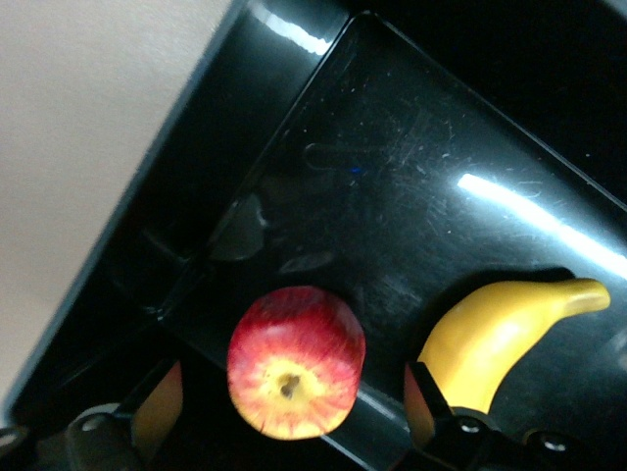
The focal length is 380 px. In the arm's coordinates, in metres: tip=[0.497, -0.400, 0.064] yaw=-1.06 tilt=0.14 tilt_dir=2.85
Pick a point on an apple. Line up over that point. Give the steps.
Apple: pixel (297, 348)
Spot straight below the gripper: (294, 378)
Error right in the image ≈ 0.001 m
Error up in the image ≈ 0.014 m
Image right, in the arm's axes = (cos(yaw), sin(yaw)) = (cos(-1.06), sin(-1.06)) = (0.489, -0.872)
Image up, in the arm's axes = (-sin(yaw), cos(yaw)) = (0.872, 0.489)
Move = error right × image right + error up × image up = 0.001 × (0.489, -0.872) + 0.014 × (0.872, 0.489) = (0.013, 0.006) m
Target = tip + move = (0.497, -0.400) + (0.013, 0.006) = (0.510, -0.394) m
Length of the move = √(0.013² + 0.006²) = 0.014 m
Lined up before moving (within 0.02 m)? 0.014 < 0.02, so yes
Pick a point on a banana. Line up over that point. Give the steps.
Banana: pixel (480, 339)
Spot straight below the gripper: (294, 378)
Error right in the image ≈ 0.088 m
Error up in the image ≈ 0.007 m
Image right, in the arm's axes = (cos(yaw), sin(yaw)) = (cos(-1.06), sin(-1.06)) = (0.489, -0.872)
Image up, in the arm's axes = (-sin(yaw), cos(yaw)) = (0.872, 0.489)
Move = error right × image right + error up × image up = 0.088 × (0.489, -0.872) + 0.007 × (0.872, 0.489) = (0.049, -0.073) m
Target = tip + move = (0.497, -0.400) + (0.049, -0.073) = (0.546, -0.473) m
Length of the move = √(0.049² + (-0.073)²) = 0.088 m
Lined up before moving (within 0.02 m)? 0.088 ≥ 0.02, so no
